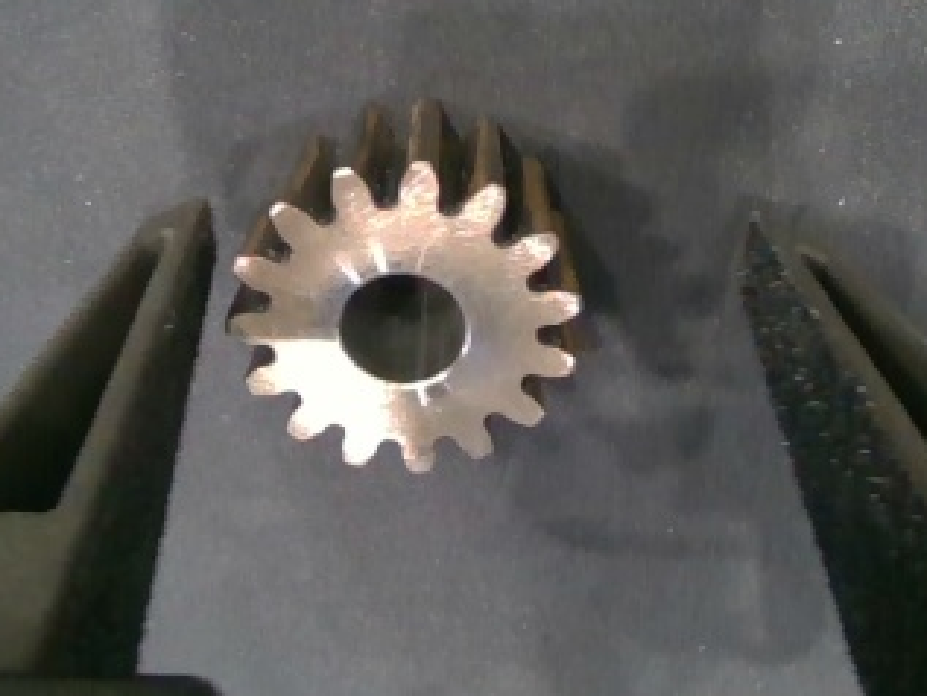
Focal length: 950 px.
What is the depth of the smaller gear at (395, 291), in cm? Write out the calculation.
Actual size ≈ 3.9 cm
Endpoints: (236, 333), (562, 248)
Apparent size = sqrt((562 - 236)^2 + (333 - 248)^2) = 337 px
Depth = focal length * actual size / apparent size = 950 * 3.9 / 337 = 11.0 cm
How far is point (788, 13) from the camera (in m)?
0.122
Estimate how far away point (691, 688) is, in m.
0.174
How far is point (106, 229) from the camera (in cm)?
14.0
